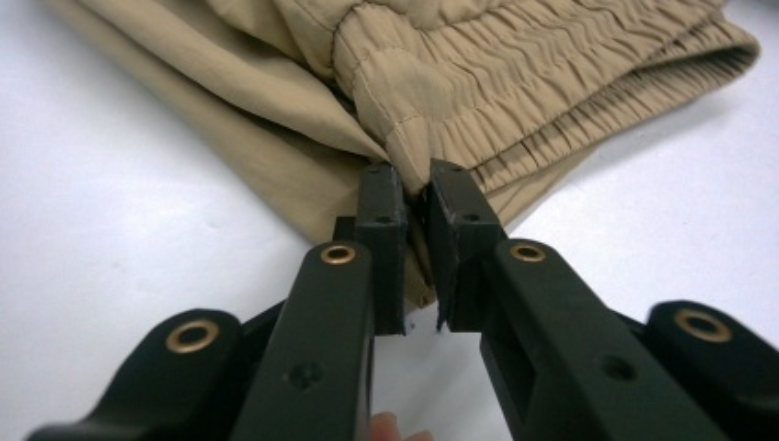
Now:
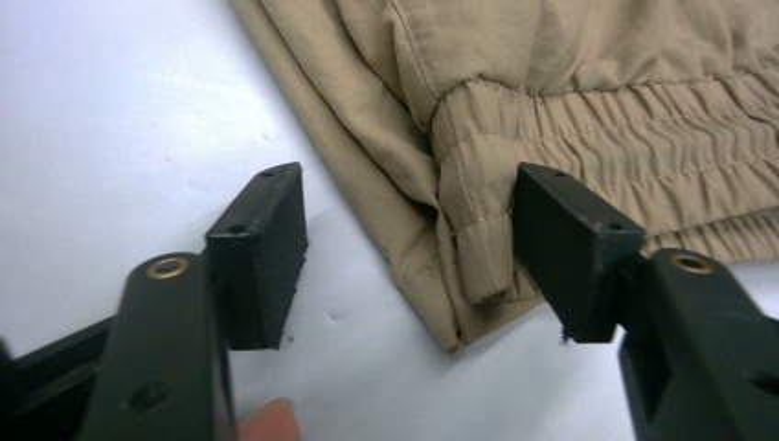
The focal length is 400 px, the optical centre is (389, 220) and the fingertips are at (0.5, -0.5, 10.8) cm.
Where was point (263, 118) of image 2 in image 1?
[207, 205]
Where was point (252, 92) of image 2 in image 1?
[196, 180]
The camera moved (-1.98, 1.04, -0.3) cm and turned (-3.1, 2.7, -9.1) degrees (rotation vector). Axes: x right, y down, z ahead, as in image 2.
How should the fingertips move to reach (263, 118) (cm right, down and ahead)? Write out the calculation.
In image 1: (207, 205)
Lens distortion: small
With the camera's turn undone = (207, 205) rotated by (3.1, -2.7, 9.1) degrees = (189, 152)
Disparity in x = 189 - 263 = -74 px
Pixels from centre = 189 - 389 = -200 px
Depth = (focal length * move right - pixels from centre * move ahead) / disparity = (400 * (-1.98) - (-200) * (-0.3)) / (-74) = (-792 - 60) / (-74) = -852 / (-74) = 11.5 cm
Right of the camera = (x - centre x) * depth / focal length = (263 - 389) * 11.5 / 400 = -3.6 cm
Down from the camera = (y - centre y) * depth / focal length = (118 - 220) * 11.5 / 400 = -2.9 cm
Offset = (right, down, depth) - fingertips = (-3.6, -2.9, 11.5) - (0.5, -0.5, 10.8) = (-4.1, -2.4, 0.7) cm
Is that point where the fingertips would close? no
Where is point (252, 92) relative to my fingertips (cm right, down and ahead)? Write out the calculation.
In image 1: (196, 180)
Lens distortion: small
With the camera's turn undone = (196, 180) rotated by (3.1, -2.7, 9.1) degrees = (181, 124)
Disparity in x = 181 - 252 = -71 px
Pixels from centre = 181 - 389 = -208 px
Depth = (focal length * move right - pixels from centre * move ahead) / disparity = (400 * (-1.98) - (-208) * (-0.3)) / (-71) = (-792 - 62.4) / (-71) = -854.4 / (-71) = 12.0 cm
Right of the camera = (x - centre x) * depth / focal length = (252 - 389) * 12.0 / 400 = -4.1 cm
Down from the camera = (y - centre y) * depth / focal length = (92 - 220) * 12.0 / 400 = -3.8 cm
Offset = (right, down, depth) - fingertips = (-4.1, -3.8, 12.0) - (0.5, -0.5, 10.8) = (-4.6, -3.3, 1.2) cm
Is that point where the fingertips would close? no
